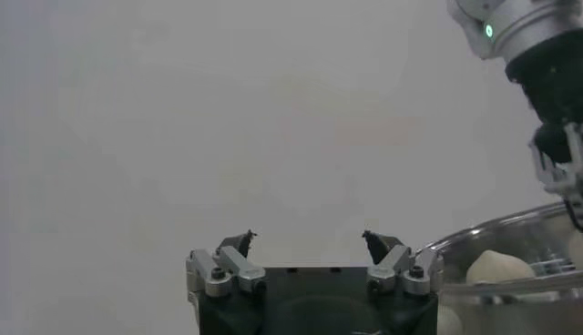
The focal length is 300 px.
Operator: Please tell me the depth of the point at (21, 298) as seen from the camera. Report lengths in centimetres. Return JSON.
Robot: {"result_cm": 54}
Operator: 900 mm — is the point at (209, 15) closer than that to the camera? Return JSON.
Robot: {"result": true}
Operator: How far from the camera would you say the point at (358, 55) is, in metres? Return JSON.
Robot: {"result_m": 0.67}
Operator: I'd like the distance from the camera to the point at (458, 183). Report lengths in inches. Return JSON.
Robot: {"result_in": 26}
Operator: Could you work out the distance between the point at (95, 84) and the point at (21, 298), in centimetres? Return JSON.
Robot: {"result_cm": 41}
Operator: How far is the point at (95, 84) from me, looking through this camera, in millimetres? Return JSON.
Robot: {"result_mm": 580}
